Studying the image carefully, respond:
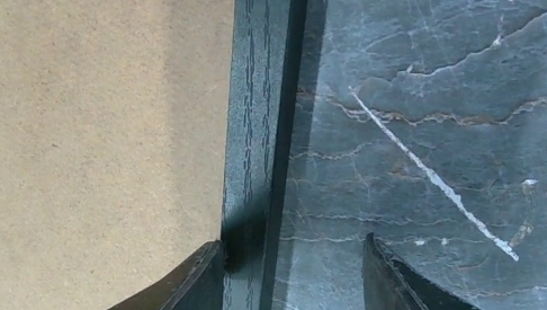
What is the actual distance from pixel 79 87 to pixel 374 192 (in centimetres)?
9.8

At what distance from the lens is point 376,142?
0.139 m

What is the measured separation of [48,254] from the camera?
7.17 inches

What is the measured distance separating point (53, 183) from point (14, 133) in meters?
0.021

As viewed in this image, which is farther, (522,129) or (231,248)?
(231,248)

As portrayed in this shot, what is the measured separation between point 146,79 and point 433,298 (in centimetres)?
10.5

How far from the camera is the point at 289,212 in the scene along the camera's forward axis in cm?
15.5

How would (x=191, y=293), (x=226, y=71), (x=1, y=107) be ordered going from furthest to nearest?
1. (x=1, y=107)
2. (x=226, y=71)
3. (x=191, y=293)

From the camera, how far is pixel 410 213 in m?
0.142

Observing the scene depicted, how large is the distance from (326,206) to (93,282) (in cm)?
9.5

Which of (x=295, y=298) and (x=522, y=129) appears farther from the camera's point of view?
(x=295, y=298)

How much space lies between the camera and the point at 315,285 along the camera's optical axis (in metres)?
0.160

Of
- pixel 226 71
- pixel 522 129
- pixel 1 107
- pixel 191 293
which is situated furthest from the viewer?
pixel 1 107

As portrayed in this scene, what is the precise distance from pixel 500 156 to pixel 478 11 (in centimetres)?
3.8

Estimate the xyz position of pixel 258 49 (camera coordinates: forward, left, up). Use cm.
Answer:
(14.1, 0.4, 3.0)

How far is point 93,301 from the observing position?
0.184 metres

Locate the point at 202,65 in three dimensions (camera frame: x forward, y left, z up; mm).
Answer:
(147, 21, 26)

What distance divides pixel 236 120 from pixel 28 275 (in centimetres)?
10.8

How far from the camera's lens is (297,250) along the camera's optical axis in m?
0.158

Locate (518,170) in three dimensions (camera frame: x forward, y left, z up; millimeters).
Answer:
(129, -67, -4)

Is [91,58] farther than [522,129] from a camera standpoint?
Yes

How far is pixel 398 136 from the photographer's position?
5.38 inches

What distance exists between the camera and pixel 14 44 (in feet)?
0.524
